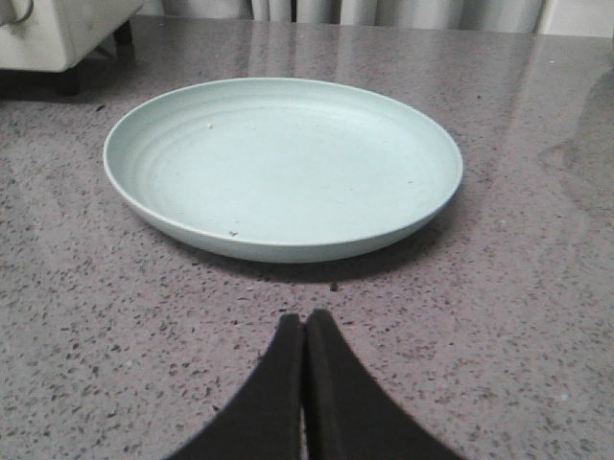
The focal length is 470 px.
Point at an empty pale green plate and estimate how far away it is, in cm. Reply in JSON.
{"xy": [284, 163], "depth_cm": 29.8}
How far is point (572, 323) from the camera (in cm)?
20.7
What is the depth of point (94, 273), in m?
0.214
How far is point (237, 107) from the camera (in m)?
0.346
